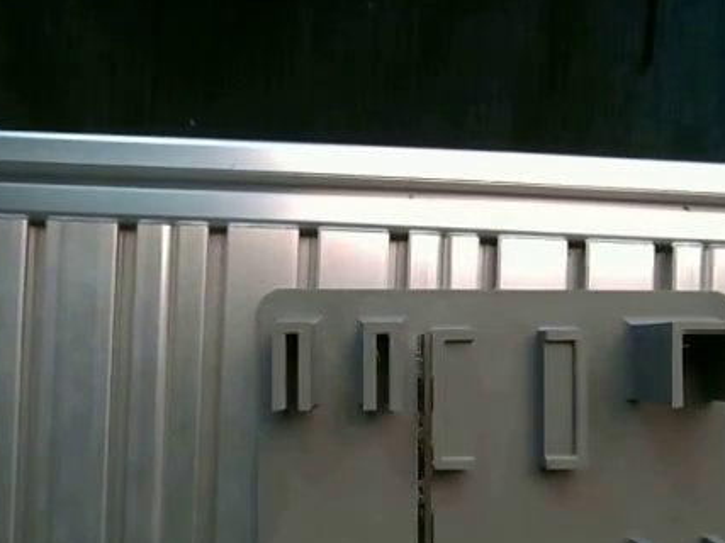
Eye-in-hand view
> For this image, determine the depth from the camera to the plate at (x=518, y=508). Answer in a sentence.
The photo places the plate at (x=518, y=508) at a depth of 280 millimeters.
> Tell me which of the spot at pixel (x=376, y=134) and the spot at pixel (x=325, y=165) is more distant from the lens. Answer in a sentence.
Out of the spot at pixel (x=376, y=134) and the spot at pixel (x=325, y=165), the one further from the camera is the spot at pixel (x=376, y=134).
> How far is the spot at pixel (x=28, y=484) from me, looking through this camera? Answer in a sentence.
The camera is separated from the spot at pixel (x=28, y=484) by 284 millimeters.
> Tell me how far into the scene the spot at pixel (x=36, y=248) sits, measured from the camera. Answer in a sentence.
The range from the camera to the spot at pixel (x=36, y=248) is 298 millimeters.
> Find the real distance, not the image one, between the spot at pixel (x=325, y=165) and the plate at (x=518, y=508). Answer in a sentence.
From the spot at pixel (x=325, y=165) to the plate at (x=518, y=508) it is 170 millimeters.
